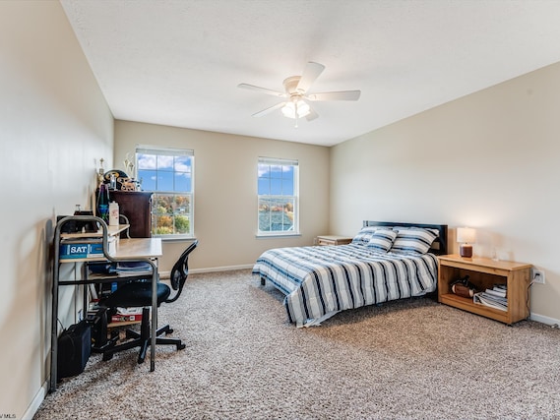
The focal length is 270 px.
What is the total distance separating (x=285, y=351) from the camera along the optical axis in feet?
7.15

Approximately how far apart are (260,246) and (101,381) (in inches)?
140

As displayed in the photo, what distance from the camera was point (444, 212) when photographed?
3.78 meters

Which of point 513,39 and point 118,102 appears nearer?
point 513,39

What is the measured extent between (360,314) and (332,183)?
340cm

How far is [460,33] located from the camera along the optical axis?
224 cm

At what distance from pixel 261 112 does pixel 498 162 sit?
2.77 meters

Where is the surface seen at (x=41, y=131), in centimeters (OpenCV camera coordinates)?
(-138, -46, 149)

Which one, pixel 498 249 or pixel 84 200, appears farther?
pixel 498 249

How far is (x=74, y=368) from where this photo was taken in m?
1.69

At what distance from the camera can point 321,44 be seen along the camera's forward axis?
2.31 meters

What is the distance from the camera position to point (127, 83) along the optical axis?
294 centimetres

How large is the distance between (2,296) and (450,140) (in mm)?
4518

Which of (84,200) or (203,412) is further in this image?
(84,200)

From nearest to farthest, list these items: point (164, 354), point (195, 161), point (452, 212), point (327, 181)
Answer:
point (164, 354), point (452, 212), point (195, 161), point (327, 181)

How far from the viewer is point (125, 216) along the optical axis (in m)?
3.02

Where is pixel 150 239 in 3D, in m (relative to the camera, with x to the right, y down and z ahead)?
(-1.37, 0.31, 2.78)

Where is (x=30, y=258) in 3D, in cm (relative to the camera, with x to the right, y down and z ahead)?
(-136, 26, 140)

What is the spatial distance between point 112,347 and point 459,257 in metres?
3.70

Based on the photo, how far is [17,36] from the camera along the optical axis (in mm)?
1244

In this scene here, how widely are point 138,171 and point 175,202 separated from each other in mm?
762

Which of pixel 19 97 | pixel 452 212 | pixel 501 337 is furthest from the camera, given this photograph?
pixel 452 212

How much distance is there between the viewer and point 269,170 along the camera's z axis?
5.36 m
